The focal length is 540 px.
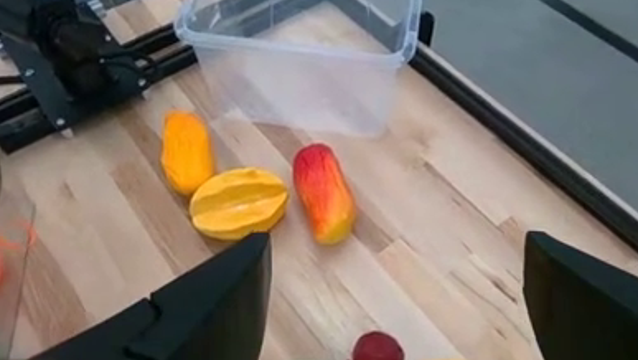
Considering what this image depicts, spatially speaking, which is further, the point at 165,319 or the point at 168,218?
the point at 168,218

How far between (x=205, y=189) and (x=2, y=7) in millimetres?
289

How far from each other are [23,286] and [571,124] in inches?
70.41

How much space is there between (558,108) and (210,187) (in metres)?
1.684

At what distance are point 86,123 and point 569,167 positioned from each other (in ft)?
1.975

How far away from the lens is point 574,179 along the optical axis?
607 mm

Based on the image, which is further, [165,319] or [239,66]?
[239,66]

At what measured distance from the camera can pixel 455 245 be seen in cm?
57.7

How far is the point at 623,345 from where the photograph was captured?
0.232ft

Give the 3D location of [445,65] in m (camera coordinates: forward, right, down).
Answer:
(0.721, 0.175, -0.157)

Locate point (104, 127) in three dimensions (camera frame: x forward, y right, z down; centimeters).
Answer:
(69.4, -27.1, -6.7)

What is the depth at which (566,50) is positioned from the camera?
2085mm

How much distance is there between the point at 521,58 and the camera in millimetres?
2070

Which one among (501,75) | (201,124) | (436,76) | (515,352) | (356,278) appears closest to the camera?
(515,352)

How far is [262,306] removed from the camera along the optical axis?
10.0 cm

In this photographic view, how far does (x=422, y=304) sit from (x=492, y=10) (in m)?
2.017

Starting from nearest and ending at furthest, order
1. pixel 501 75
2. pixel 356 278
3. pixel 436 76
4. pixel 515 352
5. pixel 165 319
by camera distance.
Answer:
pixel 165 319 → pixel 515 352 → pixel 356 278 → pixel 436 76 → pixel 501 75

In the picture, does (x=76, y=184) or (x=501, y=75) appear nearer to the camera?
(x=76, y=184)

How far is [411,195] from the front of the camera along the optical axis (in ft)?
2.021

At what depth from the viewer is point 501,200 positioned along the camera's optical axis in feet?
1.990

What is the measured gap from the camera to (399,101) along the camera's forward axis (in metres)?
0.701

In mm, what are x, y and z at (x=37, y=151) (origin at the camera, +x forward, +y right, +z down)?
(677, -346, -36)

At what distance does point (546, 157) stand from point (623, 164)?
4.430ft
